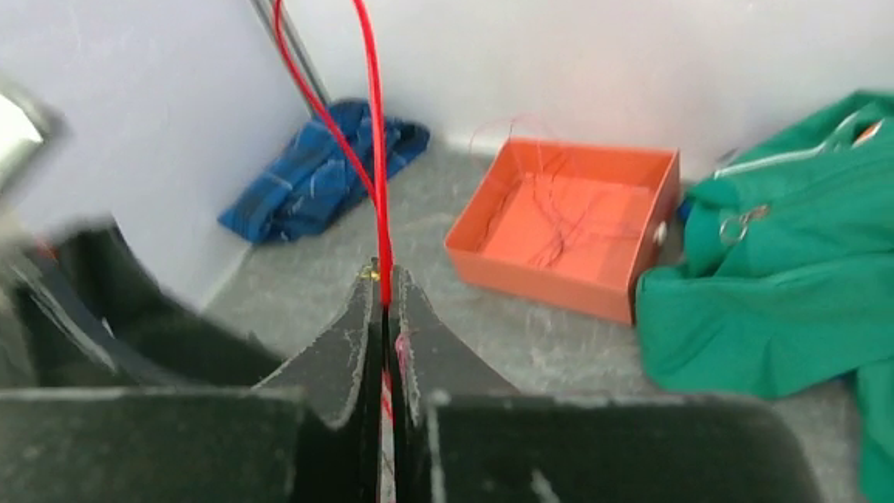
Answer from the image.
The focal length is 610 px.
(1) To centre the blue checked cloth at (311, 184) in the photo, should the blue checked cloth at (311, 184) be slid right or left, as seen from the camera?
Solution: right
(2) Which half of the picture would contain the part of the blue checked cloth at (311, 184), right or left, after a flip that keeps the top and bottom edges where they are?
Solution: right
